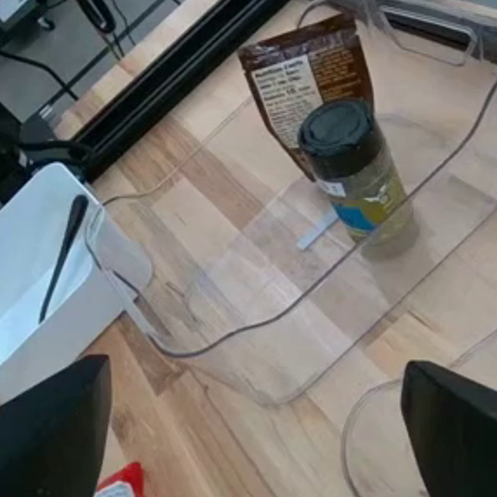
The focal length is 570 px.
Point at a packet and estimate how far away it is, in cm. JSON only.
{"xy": [304, 66], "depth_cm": 36.4}
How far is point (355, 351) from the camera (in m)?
0.362
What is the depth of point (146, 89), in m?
0.651
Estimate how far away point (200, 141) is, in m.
0.564
